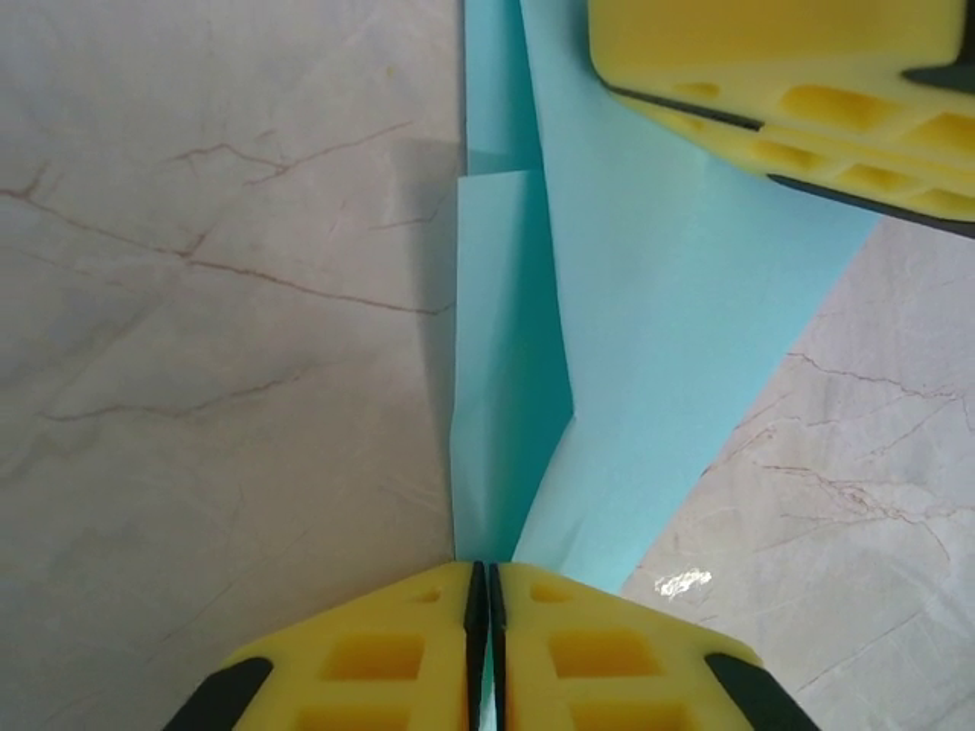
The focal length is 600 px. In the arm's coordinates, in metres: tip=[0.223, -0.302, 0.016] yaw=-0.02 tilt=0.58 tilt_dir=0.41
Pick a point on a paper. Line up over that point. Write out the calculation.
Paper: pixel (695, 265)
Going straight down, the gripper lands at: (478, 588)
Error right in the picture ~ 0.041 m
Error up in the picture ~ 0.049 m
Picture right, in the arm's axes = (cos(yaw), sin(yaw)) = (cos(-0.02), sin(-0.02)) = (1.000, -0.020)
Picture up, in the arm's axes = (-sin(yaw), cos(yaw)) = (0.020, 1.000)
Move = error right * picture right + error up * picture up = 0.041 * (1.000, -0.020) + 0.049 * (0.020, 1.000) = (0.042, 0.048) m
New position = tip + move = (0.223, -0.302) + (0.042, 0.048) = (0.265, -0.254) m
Distance to move = sqrt(0.042**2 + 0.048**2) = 0.064 m
Lined up already (within 0.02 m)? 0.064 >= 0.02, so no
